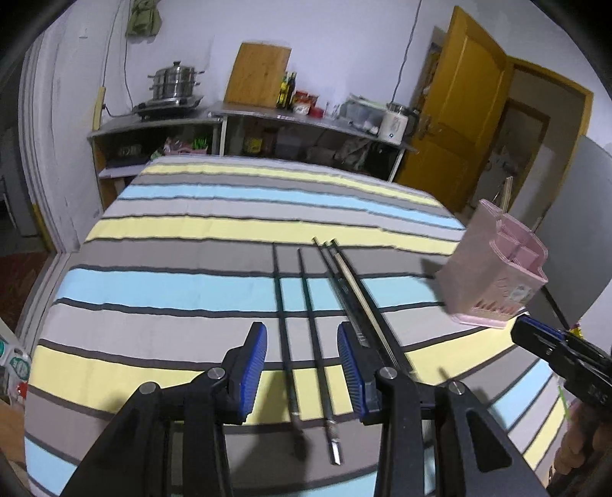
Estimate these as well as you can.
The distance between the camera and point (x=493, y=210) comes out to 8.6 inches.
The camera is separated from the striped tablecloth near (x=172, y=283) by 8.3 inches.
Straight-line distance, point (x=226, y=266) to the striped tablecloth near (x=172, y=283): 2.4 inches.
Relative to the camera, point (x=347, y=364) sits at a depth of 3.6 inches.
Point (x=280, y=188) appears at a camera distance of 15.8 inches.
Measured in 3D, the distance from point (x=280, y=188) to point (x=347, y=364) is 14.3 inches.
For point (x=287, y=304) versus point (x=283, y=183), the deeper object is point (x=283, y=183).
